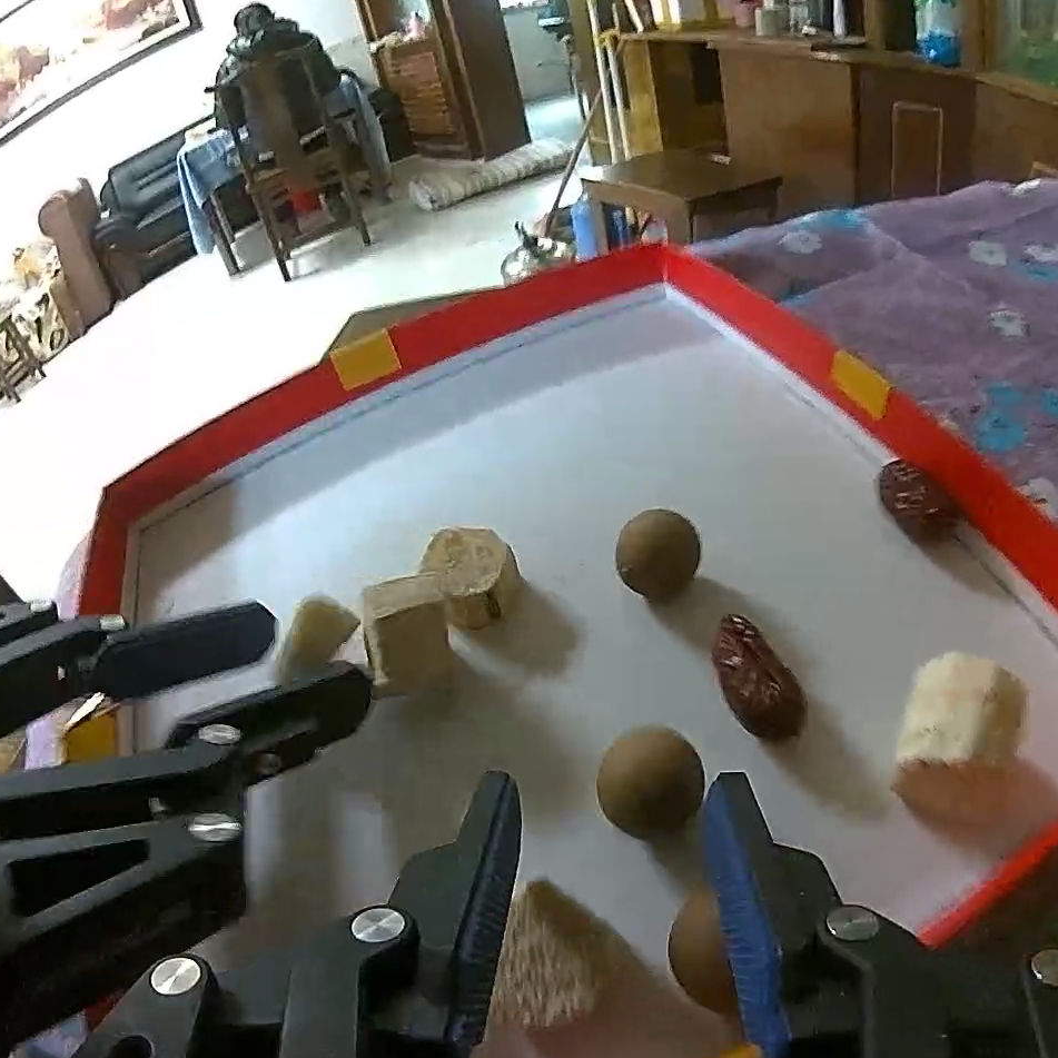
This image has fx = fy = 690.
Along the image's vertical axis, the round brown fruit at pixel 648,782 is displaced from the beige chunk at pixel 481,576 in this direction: down.
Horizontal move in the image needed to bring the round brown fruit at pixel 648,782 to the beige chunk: left.
